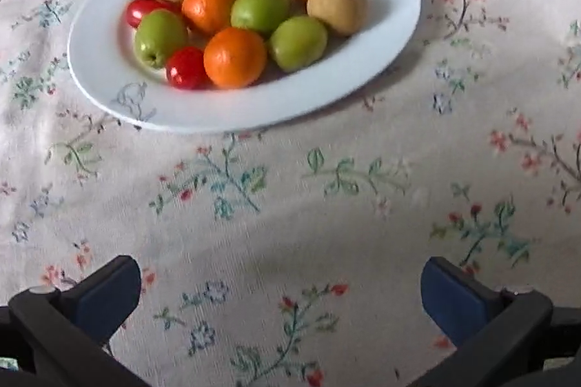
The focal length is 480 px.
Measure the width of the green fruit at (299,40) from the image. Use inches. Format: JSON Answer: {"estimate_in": 1.2}
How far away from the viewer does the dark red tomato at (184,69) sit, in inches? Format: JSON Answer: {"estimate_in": 8.7}
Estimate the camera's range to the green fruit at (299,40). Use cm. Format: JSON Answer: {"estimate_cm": 21.9}
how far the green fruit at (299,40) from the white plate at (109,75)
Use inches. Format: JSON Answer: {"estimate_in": 3.9}
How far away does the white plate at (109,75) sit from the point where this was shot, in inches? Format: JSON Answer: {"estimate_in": 9.4}
